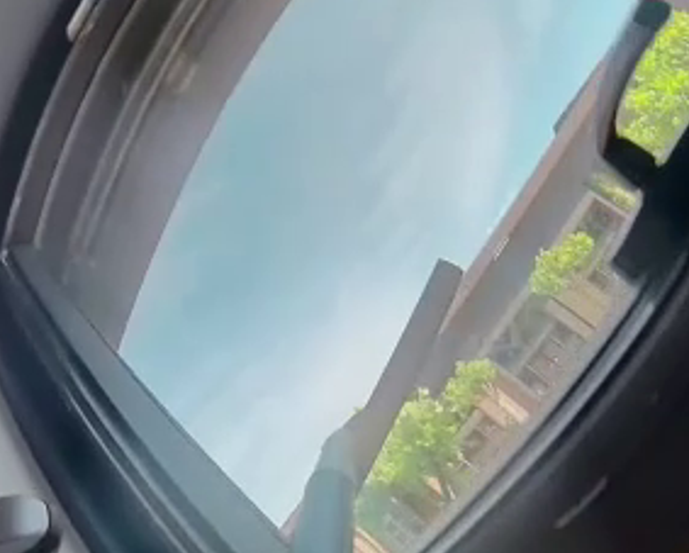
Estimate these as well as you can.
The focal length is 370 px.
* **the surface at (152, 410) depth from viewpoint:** 35 cm
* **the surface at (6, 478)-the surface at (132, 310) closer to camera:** the surface at (6, 478)
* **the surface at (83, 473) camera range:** 26 cm
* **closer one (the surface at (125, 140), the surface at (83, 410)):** the surface at (83, 410)
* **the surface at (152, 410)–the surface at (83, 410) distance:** 8 cm
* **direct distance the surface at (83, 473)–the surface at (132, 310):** 30 cm
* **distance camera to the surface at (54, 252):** 56 cm
